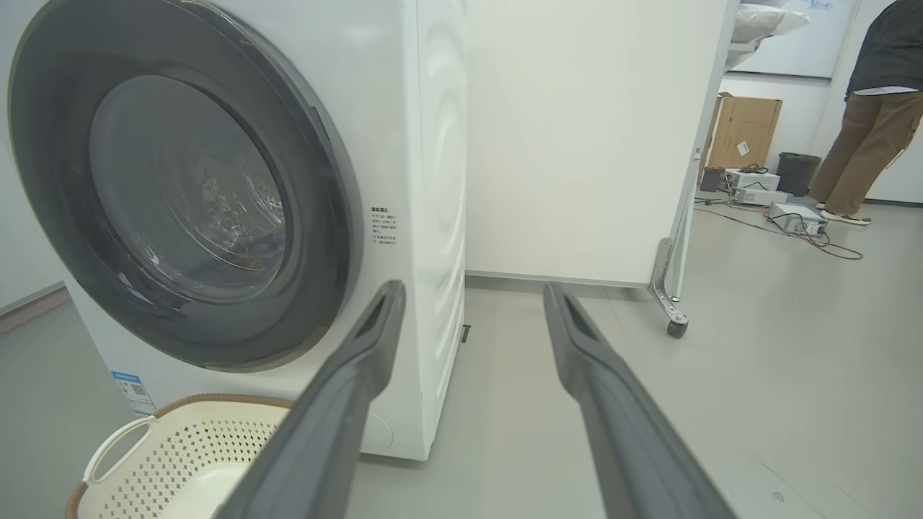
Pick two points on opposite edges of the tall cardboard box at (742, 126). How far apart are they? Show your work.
True size ≈ 46.5 cm
Endpoints: (733, 167), (750, 98)
Size in the image = √((750 − 733)² + (167 − 98)²) = 71 px
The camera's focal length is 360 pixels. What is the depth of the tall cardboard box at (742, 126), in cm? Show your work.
Distance = focal length × true size ÷ size in the image = 360 × 46.5 ÷ 71 = 235.8 cm
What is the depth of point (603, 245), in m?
1.029
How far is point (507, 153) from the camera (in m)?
0.931
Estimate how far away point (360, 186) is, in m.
0.394
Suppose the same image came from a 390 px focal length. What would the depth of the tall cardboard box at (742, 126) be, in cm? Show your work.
Distance = focal length × true size ÷ size in the image = 390 × 46.5 ÷ 71 = 255.4 cm
